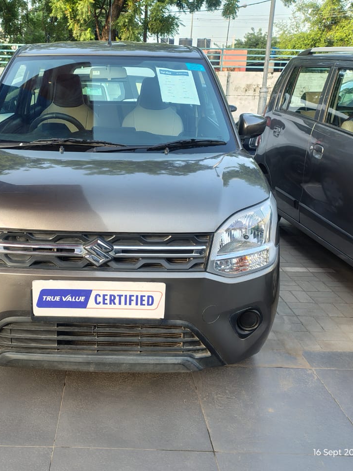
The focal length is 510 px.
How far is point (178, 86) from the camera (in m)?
3.393
